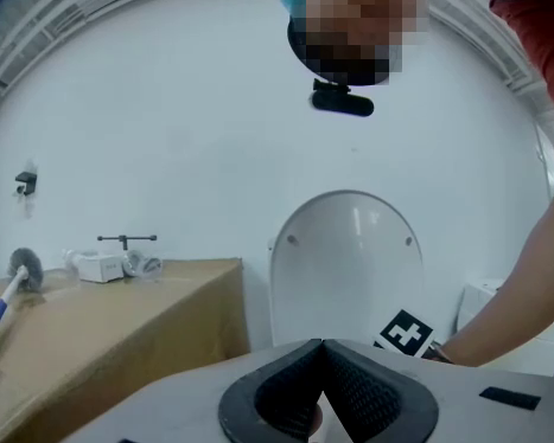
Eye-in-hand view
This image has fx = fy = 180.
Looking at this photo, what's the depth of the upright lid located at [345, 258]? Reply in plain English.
From where the picture was taken, the upright lid located at [345, 258] is about 340 mm away.
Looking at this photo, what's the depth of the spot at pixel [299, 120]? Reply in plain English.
From where the picture was taken, the spot at pixel [299, 120] is about 592 mm away.
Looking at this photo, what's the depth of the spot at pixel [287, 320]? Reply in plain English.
From where the picture was taken, the spot at pixel [287, 320] is about 318 mm away.
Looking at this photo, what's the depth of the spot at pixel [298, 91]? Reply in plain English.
From where the picture was taken, the spot at pixel [298, 91] is about 601 mm away.
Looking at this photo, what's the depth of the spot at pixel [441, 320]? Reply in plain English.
From where the picture was taken, the spot at pixel [441, 320] is about 525 mm away.
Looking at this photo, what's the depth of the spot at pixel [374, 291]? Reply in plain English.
From where the picture was taken, the spot at pixel [374, 291] is about 329 mm away.
